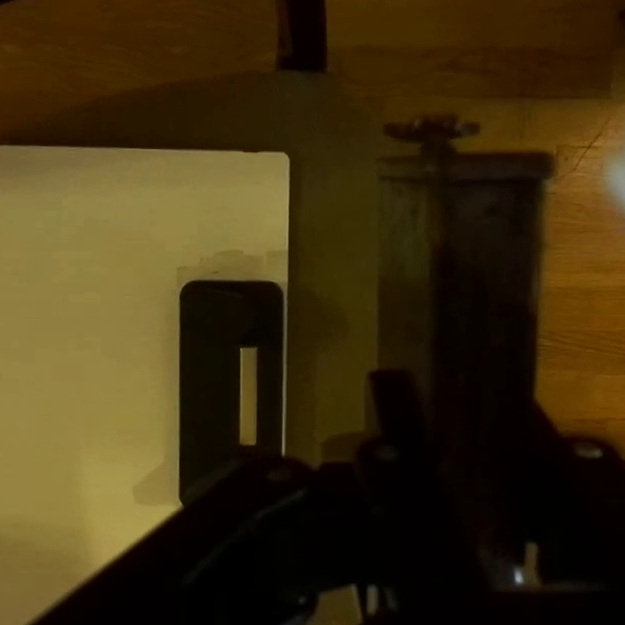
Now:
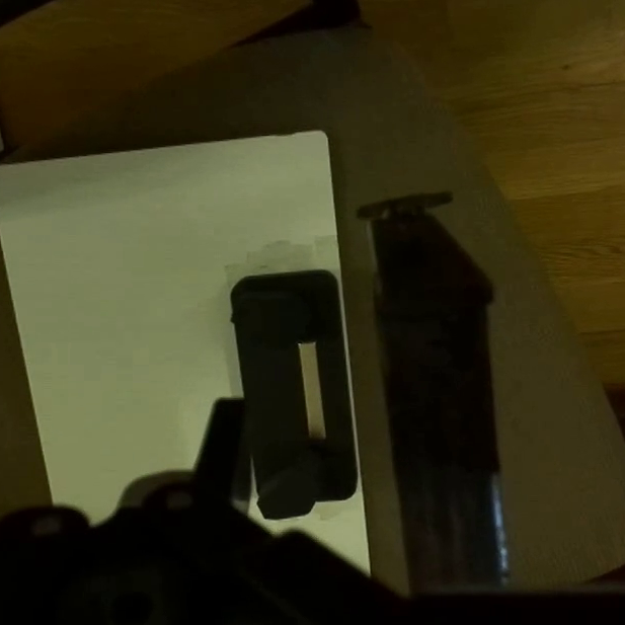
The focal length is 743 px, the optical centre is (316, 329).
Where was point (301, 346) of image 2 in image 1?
[242, 351]
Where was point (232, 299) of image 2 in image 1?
[181, 300]
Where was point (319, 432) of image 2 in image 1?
[250, 438]
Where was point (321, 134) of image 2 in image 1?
[284, 156]
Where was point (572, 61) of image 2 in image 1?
hidden
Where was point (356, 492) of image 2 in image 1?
hidden
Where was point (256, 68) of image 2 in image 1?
[229, 92]
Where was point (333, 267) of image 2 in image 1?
[281, 280]
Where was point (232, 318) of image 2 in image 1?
[179, 319]
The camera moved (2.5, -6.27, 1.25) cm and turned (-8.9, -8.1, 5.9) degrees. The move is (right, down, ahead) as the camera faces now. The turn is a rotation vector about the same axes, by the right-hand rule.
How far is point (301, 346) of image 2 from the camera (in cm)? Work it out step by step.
Match in image 1: (242, 351)
Lens distortion: small
Without the rotation = (242, 351) rotated by (8.9, 8.1, -5.9) degrees = (344, 237)
Parallax in y = 237 - 346 = -109 px
Pixels from centre = 237 - 329 = -92 px
Depth = (focal length × move down - pixels from centre × move ahead) / parallax = (743 × (-6.27) - (-92) × 1.25) / (-109) = (-4658.61 - (-115)) / (-109) = -4543.61 / (-109) = 41.7 cm
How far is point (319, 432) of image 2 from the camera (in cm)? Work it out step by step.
Match in image 1: (250, 438)
Lens distortion: small
Without the rotation = (250, 438) rotated by (8.9, 8.1, -5.9) degrees = (361, 322)
Parallax in y = 322 - 432 = -110 px
Pixels from centre = 322 - 329 = -7 px
Depth = (focal length × move down - pixels from centre × move ahead) / parallax = (743 × (-6.27) - (-7) × 1.25) / (-110) = (-4658.61 - (-8.75)) / (-110) = -4649.86 / (-110) = 42.3 cm
